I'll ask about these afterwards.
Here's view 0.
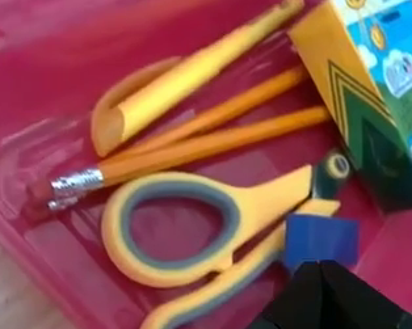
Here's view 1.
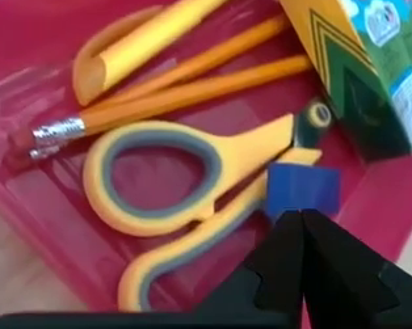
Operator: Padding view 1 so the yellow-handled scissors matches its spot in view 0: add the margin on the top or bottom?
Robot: Top
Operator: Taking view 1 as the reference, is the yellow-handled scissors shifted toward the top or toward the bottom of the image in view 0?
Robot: Toward the bottom
